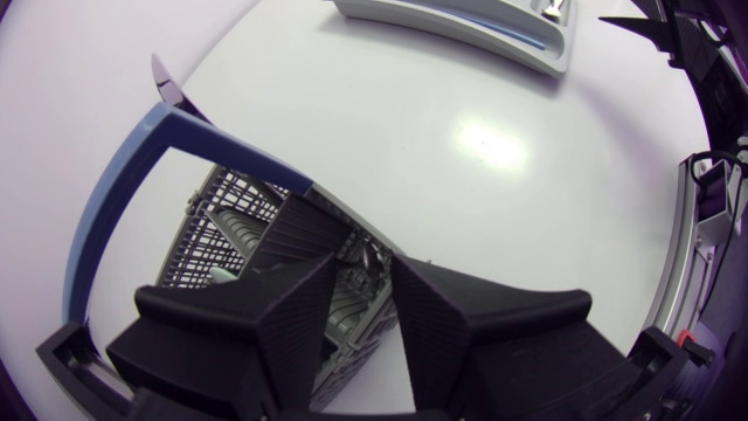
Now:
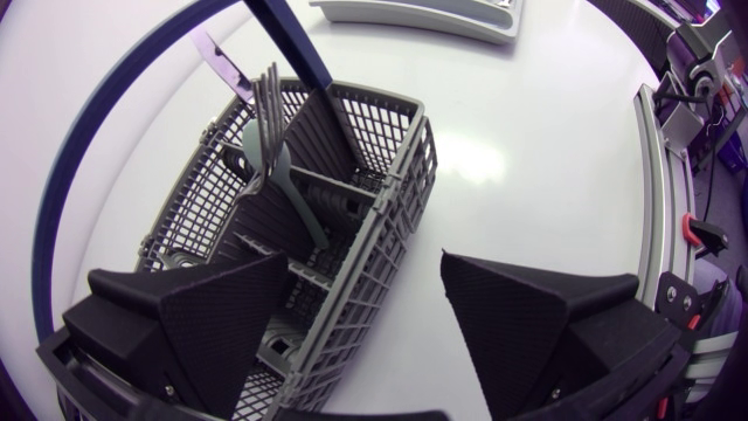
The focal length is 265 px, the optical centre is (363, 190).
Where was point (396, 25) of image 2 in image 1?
[423, 30]
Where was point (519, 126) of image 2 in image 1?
[548, 203]
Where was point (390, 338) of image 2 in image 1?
[371, 401]
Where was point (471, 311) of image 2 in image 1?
on the gripper
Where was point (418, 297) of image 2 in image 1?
[400, 375]
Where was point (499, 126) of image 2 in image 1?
[525, 202]
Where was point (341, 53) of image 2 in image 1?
[353, 66]
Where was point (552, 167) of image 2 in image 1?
[570, 261]
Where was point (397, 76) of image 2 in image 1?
[417, 112]
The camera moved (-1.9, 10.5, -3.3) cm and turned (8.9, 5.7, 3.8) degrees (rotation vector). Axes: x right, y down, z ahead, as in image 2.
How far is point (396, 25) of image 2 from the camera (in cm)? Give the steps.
Same point in image 1: (423, 30)
Lens distortion: too large to triangulate
Depth by eye ≈ 37.8 cm
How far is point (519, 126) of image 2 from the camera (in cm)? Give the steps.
Same point in image 1: (548, 203)
Lens distortion: too large to triangulate
Depth by eye ≈ 25.0 cm
